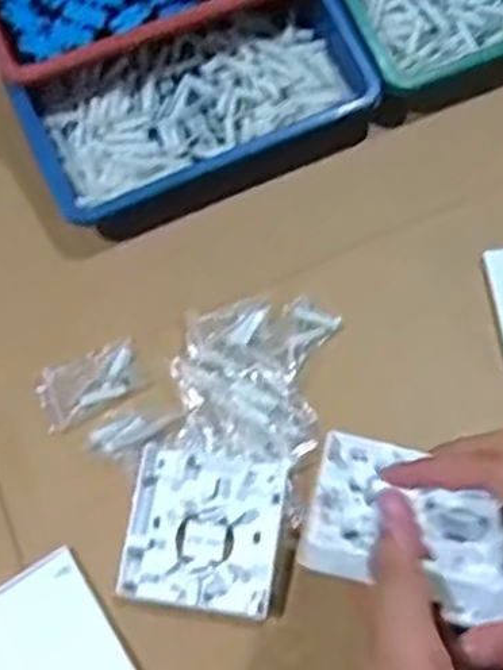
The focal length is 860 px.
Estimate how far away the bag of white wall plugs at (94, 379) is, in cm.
54.1
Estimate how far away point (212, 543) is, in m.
0.486
